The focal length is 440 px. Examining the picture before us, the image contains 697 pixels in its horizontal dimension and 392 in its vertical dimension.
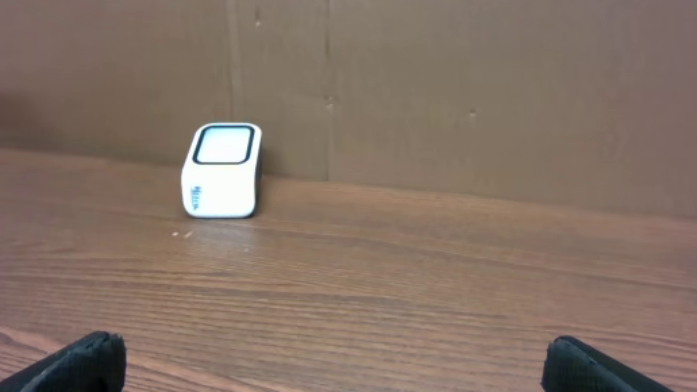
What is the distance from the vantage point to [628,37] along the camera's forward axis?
497 millimetres

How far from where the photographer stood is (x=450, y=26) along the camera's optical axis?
0.53m

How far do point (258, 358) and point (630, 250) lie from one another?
42.3 centimetres

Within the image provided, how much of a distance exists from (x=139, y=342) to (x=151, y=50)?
0.46 metres

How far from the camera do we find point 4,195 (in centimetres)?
59.5

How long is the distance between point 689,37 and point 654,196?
19.2 cm

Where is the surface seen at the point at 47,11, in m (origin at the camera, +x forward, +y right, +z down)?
(0.660, -0.466, -0.286)

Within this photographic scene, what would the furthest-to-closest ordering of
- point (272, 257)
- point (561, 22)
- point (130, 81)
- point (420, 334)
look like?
point (130, 81), point (561, 22), point (272, 257), point (420, 334)

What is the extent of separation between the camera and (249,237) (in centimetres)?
50.7

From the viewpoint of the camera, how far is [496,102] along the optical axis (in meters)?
0.56

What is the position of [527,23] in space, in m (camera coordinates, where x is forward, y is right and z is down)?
(0.515, 0.209, -0.201)

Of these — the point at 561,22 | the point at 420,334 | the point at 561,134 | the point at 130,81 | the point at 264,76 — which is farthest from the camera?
the point at 130,81

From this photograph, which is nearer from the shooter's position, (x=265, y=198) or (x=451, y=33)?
(x=451, y=33)

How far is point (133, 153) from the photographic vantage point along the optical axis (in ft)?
2.40

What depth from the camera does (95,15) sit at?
2.110 feet

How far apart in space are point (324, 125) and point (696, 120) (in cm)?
45.3

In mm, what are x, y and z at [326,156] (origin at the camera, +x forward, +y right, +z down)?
(646, -33, -59)

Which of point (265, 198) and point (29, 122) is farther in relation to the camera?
point (29, 122)

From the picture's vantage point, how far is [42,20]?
2.195 feet

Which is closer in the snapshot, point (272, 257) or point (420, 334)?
point (420, 334)

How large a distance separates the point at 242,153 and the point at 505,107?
1.109ft

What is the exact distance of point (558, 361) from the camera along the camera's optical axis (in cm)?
9.0

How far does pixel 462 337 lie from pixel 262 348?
0.541 feet
